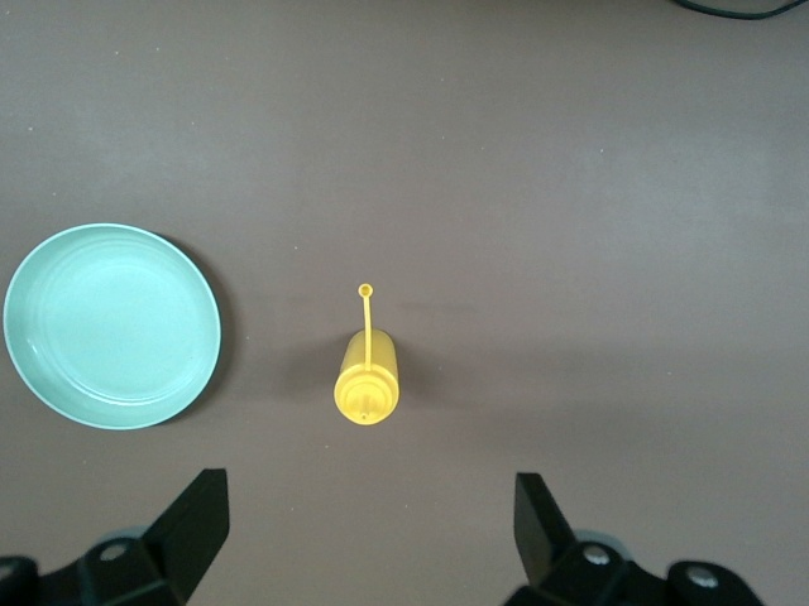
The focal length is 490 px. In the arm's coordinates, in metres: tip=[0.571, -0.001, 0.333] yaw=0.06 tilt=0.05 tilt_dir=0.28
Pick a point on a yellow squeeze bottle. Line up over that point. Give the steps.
Yellow squeeze bottle: at (367, 390)
Spot straight below the gripper: (378, 342)
Offset right in the image ≈ -0.009 m
Offset up in the image ≈ -0.021 m
Image right, in the arm's axes = (cos(yaw), sin(yaw)) = (cos(0.06), sin(0.06)) = (0.998, 0.060)
Image up, in the arm's axes = (-sin(yaw), cos(yaw)) = (-0.060, 0.998)
Move = offset right · image right + offset up · image up = -0.009 · (0.998, 0.060) + (-0.021) · (-0.060, 0.998) = (-0.008, -0.021) m
Goal = tip + move = (0.571, -0.001) + (-0.008, -0.021) = (0.563, -0.022) m
Distance to move = √((-0.008)² + (-0.021)²) = 0.022 m
Lined up before moving (within 0.02 m)? 0.022 ≥ 0.02, so no
